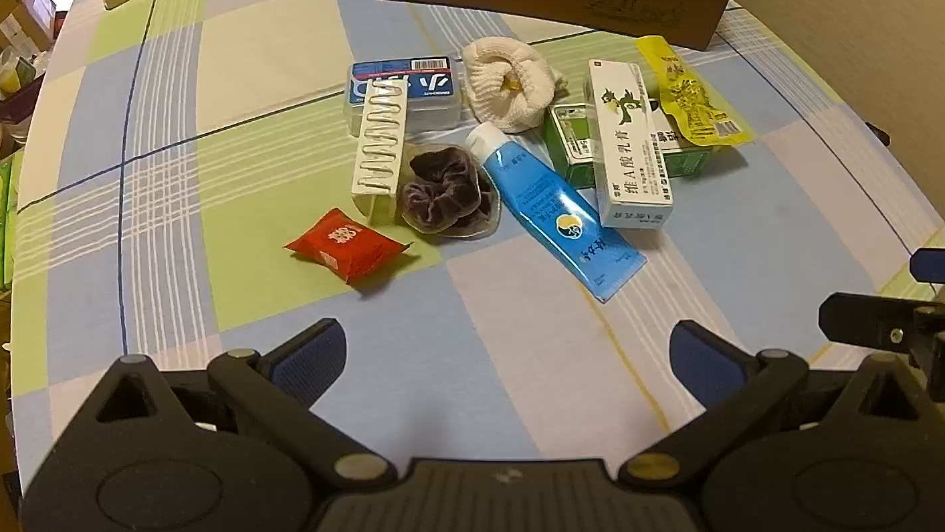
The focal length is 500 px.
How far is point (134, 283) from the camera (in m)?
0.26
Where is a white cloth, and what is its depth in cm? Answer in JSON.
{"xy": [513, 82], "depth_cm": 34.9}
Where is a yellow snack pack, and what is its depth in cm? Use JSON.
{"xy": [690, 92], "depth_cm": 34.7}
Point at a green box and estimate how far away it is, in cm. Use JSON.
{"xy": [576, 146], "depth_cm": 32.8}
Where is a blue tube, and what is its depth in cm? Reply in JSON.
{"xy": [556, 213], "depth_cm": 32.0}
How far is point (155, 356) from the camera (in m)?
0.24
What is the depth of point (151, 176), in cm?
31.3
